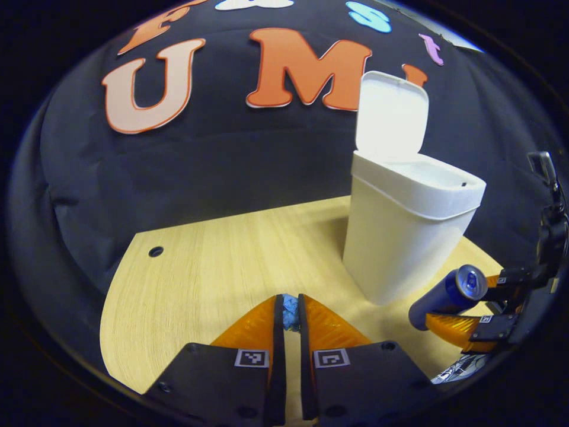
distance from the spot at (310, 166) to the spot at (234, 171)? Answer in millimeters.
Between the spot at (310, 166) and the spot at (234, 171), the distance is 256 mm.

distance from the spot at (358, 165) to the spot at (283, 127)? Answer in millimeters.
Between the spot at (358, 165) and the spot at (283, 127), the distance is 313 mm.

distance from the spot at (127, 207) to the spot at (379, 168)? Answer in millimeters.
Between the spot at (127, 207) and the spot at (379, 168), the distance is 758 mm.

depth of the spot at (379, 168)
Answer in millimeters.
The distance between the lens and the spot at (379, 168) is 257 mm.

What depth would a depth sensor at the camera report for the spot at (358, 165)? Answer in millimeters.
Relative to the camera, the spot at (358, 165) sits at a depth of 316 mm.

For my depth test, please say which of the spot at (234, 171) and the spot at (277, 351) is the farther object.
When the spot at (234, 171) and the spot at (277, 351) are compared by camera distance, the farther is the spot at (234, 171).

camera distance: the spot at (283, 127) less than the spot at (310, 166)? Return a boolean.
true

